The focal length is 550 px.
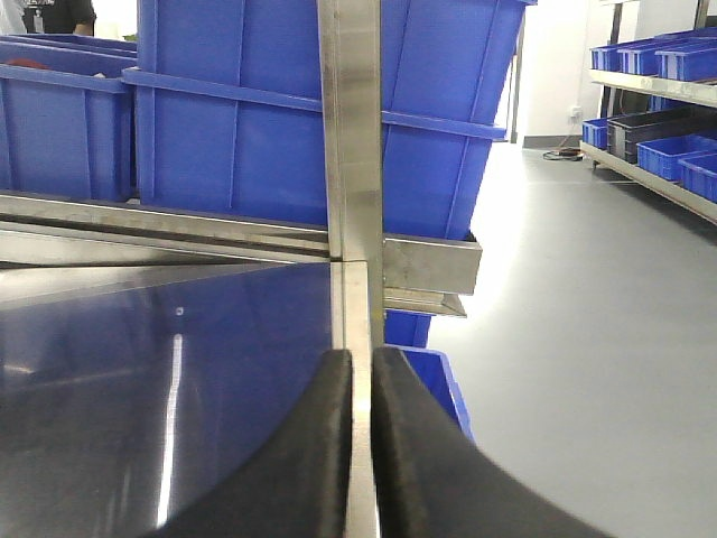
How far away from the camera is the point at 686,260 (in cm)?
265.3

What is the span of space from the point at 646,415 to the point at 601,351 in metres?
0.357

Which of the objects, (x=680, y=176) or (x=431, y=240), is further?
(x=680, y=176)

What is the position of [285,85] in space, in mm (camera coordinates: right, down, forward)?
(-86, -208, 685)

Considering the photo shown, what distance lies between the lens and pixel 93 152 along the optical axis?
71.7 centimetres

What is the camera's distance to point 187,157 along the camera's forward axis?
0.718 metres

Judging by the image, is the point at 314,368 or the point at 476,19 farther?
the point at 476,19

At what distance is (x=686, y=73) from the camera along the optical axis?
9.847 feet

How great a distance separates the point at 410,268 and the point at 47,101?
0.501 metres

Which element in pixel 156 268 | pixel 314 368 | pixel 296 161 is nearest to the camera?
pixel 314 368

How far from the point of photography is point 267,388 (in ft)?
1.351

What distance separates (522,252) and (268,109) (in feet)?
7.701

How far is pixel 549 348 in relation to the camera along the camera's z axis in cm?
195.2

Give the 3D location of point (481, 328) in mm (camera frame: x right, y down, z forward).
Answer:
(477, 286, 2095)

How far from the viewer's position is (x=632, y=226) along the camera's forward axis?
3140 mm

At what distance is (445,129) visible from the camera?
68.8cm

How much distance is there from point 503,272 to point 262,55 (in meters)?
2.106

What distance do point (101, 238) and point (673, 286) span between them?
2.410 meters

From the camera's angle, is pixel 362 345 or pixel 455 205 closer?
pixel 362 345

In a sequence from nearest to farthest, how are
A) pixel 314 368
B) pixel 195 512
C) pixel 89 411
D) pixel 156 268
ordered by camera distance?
pixel 195 512 < pixel 89 411 < pixel 314 368 < pixel 156 268

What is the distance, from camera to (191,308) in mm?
545

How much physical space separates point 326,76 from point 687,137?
3585 mm

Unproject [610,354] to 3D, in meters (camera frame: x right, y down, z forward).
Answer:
(0.871, 0.345, 1.899)
